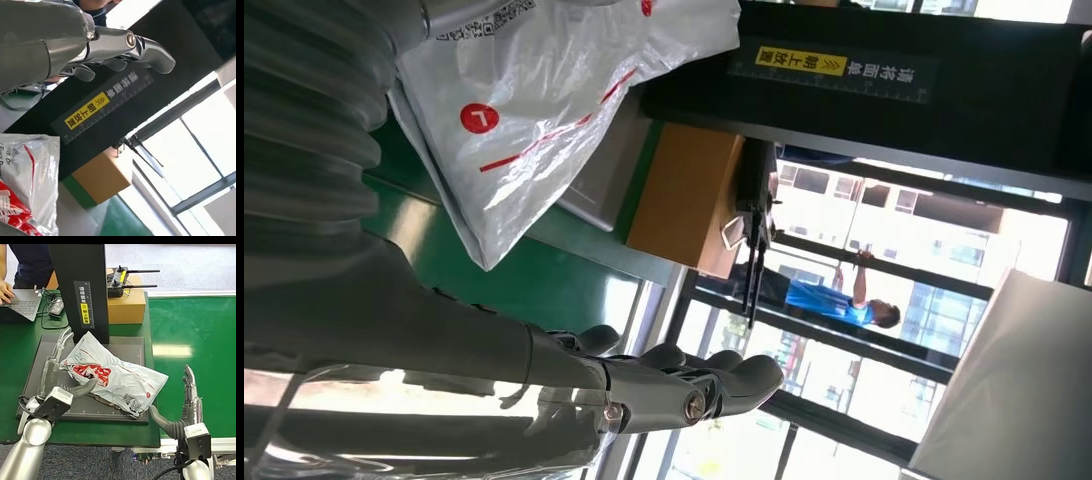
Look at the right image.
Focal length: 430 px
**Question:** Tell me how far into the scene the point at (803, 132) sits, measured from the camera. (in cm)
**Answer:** About 44.4 centimeters from the camera.

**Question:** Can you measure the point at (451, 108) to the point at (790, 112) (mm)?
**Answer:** My estimate is 340 millimeters.

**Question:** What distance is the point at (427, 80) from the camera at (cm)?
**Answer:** That's 21.5 centimeters.

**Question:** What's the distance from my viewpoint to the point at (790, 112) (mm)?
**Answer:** Approximately 452 millimeters.

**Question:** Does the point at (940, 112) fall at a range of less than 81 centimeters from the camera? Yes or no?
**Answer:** Yes

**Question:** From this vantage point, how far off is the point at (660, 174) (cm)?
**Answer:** It's 63.7 centimeters away.

